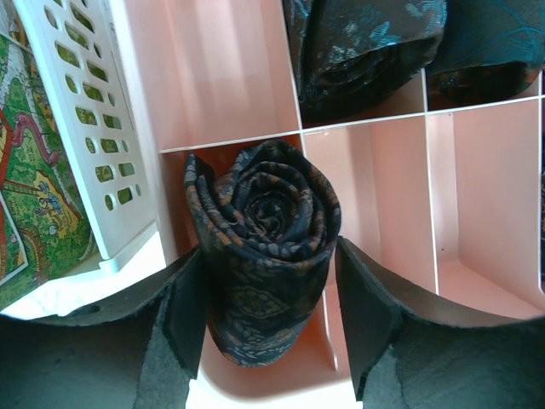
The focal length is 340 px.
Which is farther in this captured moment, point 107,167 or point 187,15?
point 187,15

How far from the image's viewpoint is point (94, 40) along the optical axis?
0.540 ft

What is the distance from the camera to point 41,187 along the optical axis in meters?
0.121

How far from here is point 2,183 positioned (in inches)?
4.03

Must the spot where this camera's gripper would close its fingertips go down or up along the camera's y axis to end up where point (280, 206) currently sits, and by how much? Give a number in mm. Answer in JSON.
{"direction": "up", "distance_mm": 18}

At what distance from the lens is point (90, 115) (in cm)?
13.9

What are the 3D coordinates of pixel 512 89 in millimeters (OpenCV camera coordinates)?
(111, -55, 157)

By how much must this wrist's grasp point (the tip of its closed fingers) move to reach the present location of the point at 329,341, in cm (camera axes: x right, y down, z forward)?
(2.8, 5.1, 2.1)

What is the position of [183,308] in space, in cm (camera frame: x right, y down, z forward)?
(-2.9, 3.1, 10.1)

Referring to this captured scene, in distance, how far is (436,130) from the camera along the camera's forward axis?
0.220 metres

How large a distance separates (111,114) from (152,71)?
0.045 m

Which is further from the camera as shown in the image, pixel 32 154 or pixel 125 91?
pixel 125 91

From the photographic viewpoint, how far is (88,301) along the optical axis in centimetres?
21.3

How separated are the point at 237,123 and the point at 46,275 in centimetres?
12.5

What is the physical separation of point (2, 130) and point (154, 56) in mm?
65

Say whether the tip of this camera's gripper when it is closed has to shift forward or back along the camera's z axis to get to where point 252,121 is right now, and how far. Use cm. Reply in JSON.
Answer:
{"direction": "forward", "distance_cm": 5.2}

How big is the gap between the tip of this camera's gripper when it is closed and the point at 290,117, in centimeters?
6.0

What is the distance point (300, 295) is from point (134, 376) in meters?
0.060

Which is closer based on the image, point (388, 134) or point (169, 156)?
point (169, 156)

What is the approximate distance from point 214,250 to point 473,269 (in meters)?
0.191

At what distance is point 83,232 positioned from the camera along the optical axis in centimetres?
14.5

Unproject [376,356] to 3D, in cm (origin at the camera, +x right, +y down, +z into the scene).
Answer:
(2.7, 4.0, 8.9)

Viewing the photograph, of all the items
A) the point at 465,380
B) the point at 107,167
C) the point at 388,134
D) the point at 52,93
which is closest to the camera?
the point at 465,380

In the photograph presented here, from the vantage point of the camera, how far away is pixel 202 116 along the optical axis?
19.7 cm

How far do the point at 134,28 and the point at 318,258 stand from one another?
4.14 inches

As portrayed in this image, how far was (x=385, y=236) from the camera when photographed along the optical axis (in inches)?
8.49

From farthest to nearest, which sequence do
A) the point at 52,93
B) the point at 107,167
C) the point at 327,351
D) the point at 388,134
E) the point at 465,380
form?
the point at 388,134
the point at 327,351
the point at 107,167
the point at 52,93
the point at 465,380
